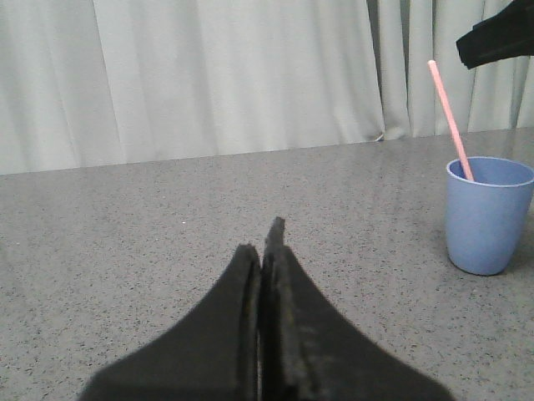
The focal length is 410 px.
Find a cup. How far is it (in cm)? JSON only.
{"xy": [487, 217], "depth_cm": 38.4}
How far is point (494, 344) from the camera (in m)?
0.34
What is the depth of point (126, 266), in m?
0.48
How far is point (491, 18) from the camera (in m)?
0.33
